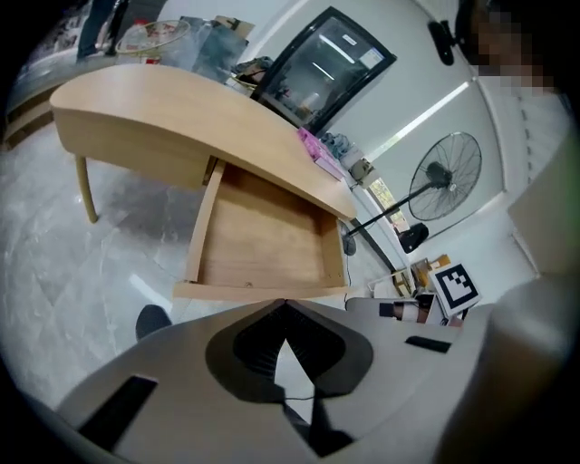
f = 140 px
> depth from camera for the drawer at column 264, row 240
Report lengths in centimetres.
29.0 cm
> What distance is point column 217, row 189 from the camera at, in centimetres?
26.1 cm
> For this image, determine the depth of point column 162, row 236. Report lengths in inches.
16.2 in
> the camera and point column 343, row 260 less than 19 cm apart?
No
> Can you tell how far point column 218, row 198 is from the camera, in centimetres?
25.6 cm
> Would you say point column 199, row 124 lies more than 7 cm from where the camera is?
Yes
